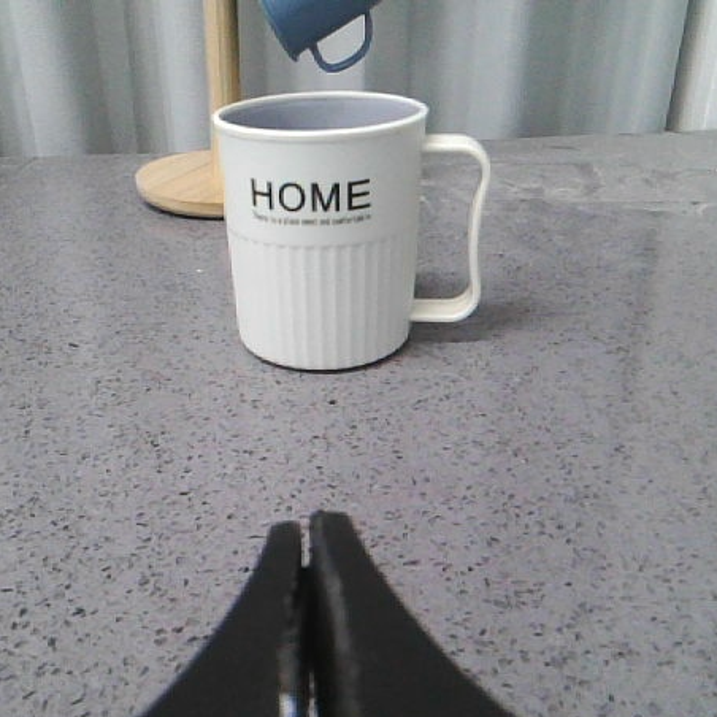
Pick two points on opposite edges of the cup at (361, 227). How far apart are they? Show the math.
Physical size ≈ 10.8 cm
Edges: (345, 92), (377, 359)
Size in pixels = √((377 - 345)² + (359 - 92)²) = 269 px
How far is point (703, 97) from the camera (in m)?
0.647
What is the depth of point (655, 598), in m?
0.200
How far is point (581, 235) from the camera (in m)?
0.440
